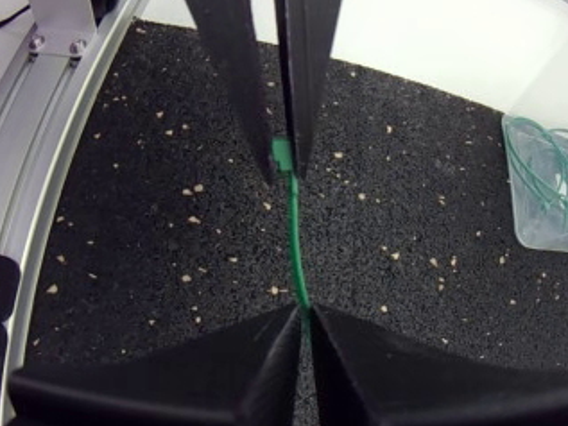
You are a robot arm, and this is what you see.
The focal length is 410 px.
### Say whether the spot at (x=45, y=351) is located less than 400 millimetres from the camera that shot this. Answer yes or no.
yes

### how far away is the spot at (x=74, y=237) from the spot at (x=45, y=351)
79 millimetres

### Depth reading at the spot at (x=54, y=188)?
247 millimetres

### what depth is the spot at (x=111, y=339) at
231 millimetres

